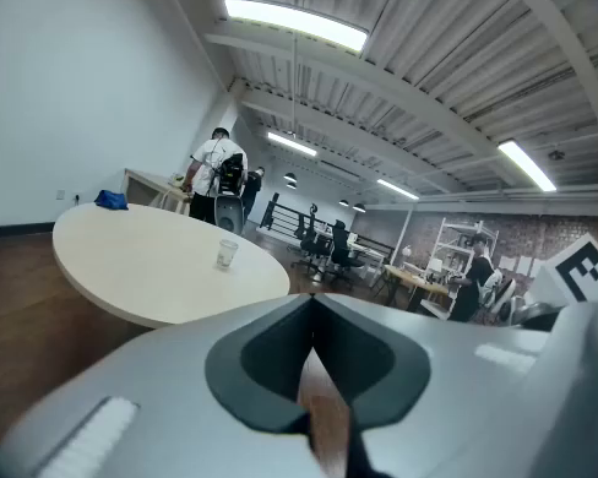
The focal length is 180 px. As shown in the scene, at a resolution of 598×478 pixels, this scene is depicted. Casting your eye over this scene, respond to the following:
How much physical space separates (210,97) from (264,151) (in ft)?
7.30

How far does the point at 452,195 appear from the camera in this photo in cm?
291.5

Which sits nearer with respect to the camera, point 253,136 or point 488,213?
point 488,213

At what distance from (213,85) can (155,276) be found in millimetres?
3045

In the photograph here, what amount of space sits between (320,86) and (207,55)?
5.219 feet

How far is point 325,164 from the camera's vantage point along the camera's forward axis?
163.40 inches

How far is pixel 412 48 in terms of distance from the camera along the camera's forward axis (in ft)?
3.07

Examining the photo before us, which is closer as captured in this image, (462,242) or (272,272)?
(272,272)

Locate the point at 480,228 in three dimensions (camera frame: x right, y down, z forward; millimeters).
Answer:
(2767, -51, 2085)

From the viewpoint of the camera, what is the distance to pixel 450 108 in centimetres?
138.8

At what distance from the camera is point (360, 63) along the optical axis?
129.0 cm

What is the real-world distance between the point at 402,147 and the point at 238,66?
3.12 meters

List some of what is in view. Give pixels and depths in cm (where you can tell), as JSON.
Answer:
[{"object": "cup", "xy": [227, 254], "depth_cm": 63.6}, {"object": "table", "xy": [136, 264]}]

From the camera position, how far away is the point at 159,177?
2.05m

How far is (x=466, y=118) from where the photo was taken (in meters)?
1.38

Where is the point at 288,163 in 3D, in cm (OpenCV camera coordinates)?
(-28.5, -188.5, 438.2)

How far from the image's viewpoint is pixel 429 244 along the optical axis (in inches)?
143.36

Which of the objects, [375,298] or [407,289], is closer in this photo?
[375,298]
